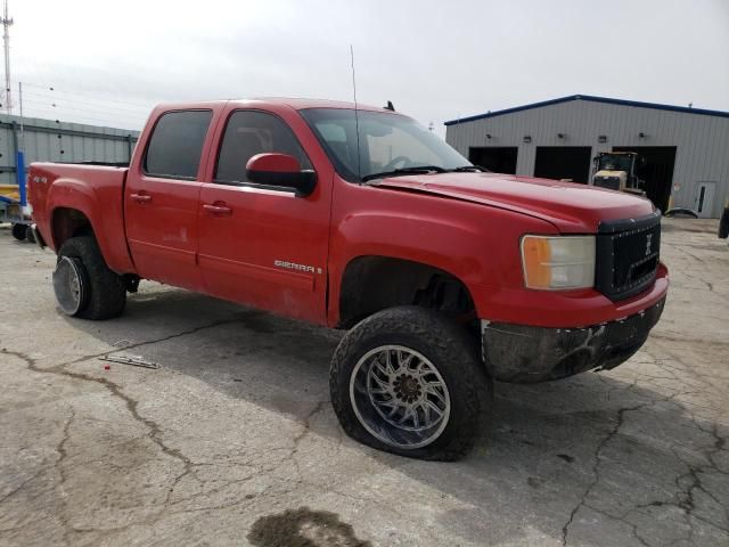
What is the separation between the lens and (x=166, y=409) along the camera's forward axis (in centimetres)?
357

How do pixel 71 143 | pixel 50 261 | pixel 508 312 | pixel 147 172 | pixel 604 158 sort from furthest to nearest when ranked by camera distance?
1. pixel 604 158
2. pixel 71 143
3. pixel 50 261
4. pixel 147 172
5. pixel 508 312

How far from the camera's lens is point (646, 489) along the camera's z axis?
2898 mm

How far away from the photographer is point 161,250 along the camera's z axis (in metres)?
4.49

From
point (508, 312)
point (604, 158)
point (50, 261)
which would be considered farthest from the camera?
point (604, 158)

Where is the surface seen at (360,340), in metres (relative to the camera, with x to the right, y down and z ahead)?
(-0.02, 0.36, 3.16)

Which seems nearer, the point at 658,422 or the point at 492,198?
the point at 492,198

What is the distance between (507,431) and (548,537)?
1.06 m

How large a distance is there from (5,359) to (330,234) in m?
2.76

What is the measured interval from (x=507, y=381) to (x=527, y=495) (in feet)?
1.78

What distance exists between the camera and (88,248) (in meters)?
5.24

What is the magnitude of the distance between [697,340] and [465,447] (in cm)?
379

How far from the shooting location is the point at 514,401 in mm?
4016

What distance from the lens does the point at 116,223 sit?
15.9ft

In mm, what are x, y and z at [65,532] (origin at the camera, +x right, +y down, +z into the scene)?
(-1219, 1056, 2381)

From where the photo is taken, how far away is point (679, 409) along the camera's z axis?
12.9 ft

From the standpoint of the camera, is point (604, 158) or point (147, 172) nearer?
point (147, 172)

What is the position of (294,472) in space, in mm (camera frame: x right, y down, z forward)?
(-349, 990, 2908)

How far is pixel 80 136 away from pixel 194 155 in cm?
1621

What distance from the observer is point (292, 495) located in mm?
2703

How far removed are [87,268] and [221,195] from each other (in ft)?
6.56

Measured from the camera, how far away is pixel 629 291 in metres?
3.09

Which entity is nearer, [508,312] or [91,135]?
[508,312]
